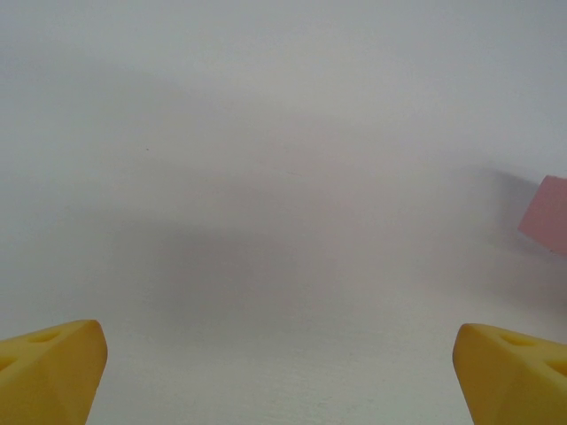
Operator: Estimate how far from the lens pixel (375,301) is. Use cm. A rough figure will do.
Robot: 22 cm
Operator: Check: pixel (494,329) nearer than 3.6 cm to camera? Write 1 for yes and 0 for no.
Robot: 0
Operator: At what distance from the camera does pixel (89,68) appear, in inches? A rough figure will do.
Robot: 9 in
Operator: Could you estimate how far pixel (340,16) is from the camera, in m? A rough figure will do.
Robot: 0.32 m
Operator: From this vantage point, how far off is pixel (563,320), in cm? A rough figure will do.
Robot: 25 cm
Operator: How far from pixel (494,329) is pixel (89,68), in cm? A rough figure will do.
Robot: 27 cm
